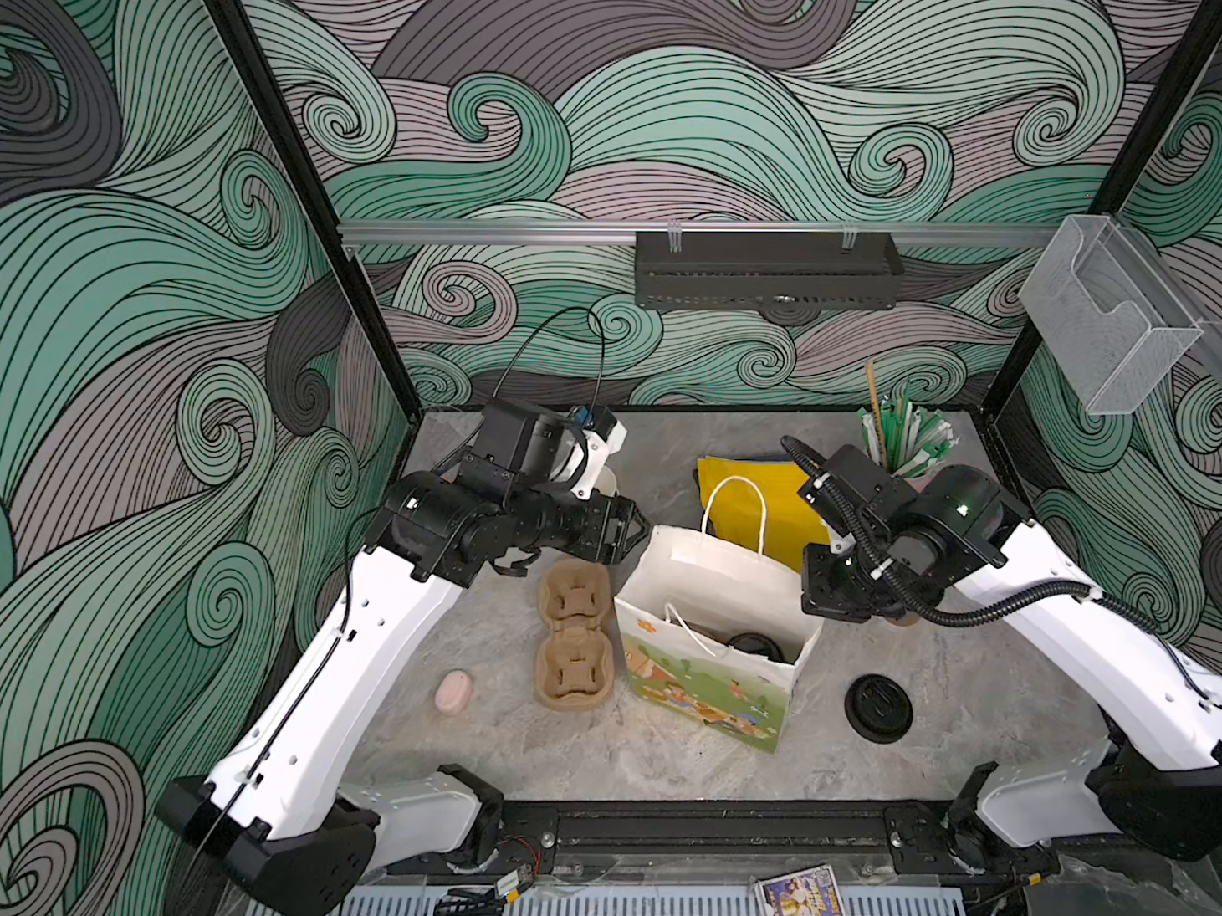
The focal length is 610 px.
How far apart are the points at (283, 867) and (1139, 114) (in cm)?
123.3
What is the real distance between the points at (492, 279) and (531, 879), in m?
0.89
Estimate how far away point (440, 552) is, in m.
0.42
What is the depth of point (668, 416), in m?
1.25
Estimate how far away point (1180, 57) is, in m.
0.78
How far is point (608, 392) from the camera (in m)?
1.24
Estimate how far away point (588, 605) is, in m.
0.92
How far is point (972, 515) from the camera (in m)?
0.44
